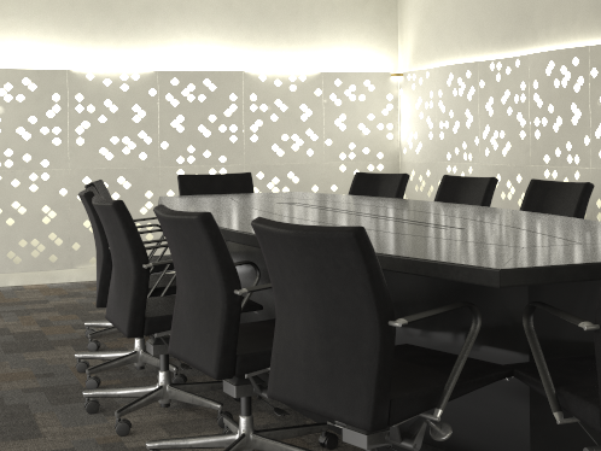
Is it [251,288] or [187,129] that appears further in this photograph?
[187,129]

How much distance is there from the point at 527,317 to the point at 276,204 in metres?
2.30

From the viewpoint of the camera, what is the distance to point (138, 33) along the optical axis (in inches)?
286

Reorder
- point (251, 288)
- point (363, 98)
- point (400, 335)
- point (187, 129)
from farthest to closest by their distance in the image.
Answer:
point (363, 98)
point (187, 129)
point (400, 335)
point (251, 288)

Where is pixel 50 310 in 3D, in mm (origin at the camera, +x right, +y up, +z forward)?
(-1390, -468, 6076)

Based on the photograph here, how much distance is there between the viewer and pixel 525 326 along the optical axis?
2.46 metres

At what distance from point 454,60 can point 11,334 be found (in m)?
3.44

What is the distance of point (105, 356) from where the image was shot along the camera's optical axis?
174 inches

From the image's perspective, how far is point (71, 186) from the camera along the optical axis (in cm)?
706

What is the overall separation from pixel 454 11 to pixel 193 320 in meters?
4.60

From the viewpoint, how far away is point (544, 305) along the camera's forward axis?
239cm

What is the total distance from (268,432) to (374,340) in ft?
3.06

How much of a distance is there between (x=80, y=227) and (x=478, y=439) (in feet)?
15.3

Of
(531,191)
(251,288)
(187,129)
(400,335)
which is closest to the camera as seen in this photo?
(251,288)

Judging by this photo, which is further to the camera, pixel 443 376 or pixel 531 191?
pixel 531 191

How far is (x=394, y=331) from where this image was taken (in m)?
2.36

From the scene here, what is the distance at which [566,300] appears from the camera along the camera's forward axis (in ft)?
8.94

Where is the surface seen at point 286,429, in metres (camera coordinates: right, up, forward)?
(-0.04, -0.60, 3.21)

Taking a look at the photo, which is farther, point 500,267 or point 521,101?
point 521,101

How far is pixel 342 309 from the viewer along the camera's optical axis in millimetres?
2403

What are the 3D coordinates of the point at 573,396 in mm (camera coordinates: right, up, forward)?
(598, -372, 2352)

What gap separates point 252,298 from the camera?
4.22m

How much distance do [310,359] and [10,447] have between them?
1.34 metres
